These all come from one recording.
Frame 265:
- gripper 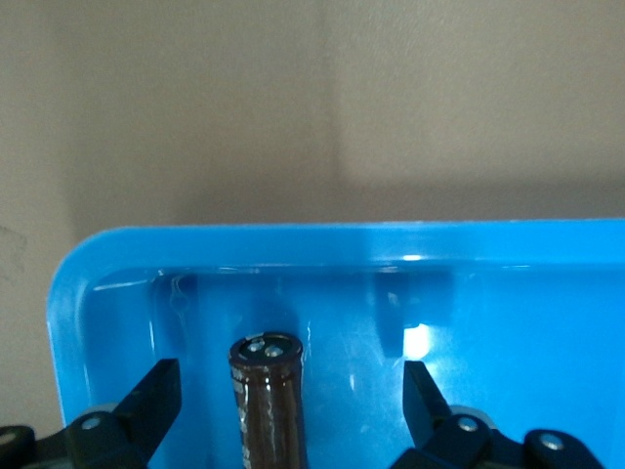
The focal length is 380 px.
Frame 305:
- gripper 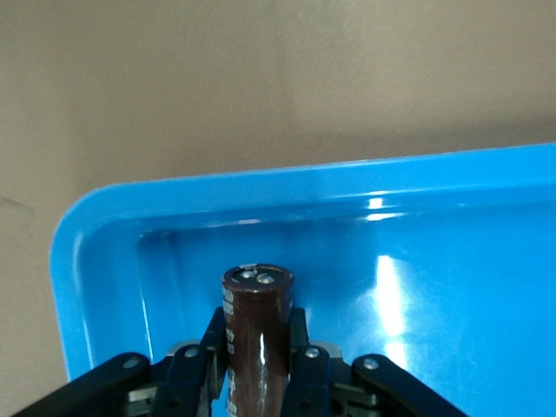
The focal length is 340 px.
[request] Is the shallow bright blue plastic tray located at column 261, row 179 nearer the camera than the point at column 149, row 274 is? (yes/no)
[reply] yes
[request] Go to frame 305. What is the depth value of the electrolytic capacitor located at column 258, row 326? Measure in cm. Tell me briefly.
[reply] Somewhere near 12.8 centimeters.
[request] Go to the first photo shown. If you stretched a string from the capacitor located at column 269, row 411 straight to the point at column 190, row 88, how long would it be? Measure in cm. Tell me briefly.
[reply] Roughly 13.0 centimeters.
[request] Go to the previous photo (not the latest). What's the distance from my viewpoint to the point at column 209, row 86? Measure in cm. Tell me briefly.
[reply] 15.0 centimeters.
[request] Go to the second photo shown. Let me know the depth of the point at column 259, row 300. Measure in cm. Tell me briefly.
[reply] Maybe 12.6 centimeters.
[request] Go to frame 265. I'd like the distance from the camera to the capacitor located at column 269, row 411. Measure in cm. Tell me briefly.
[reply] Close to 14.3 centimeters.
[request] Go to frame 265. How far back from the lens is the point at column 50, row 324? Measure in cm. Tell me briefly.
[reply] Maybe 13.9 centimeters.
